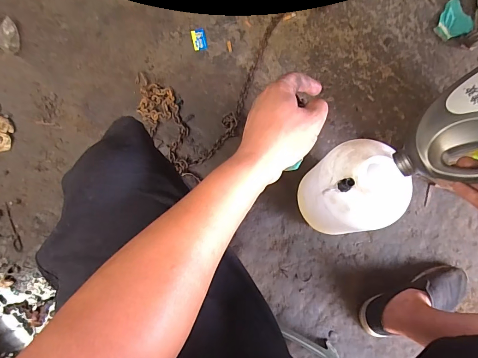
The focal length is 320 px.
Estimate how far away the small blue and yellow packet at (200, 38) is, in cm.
94.2
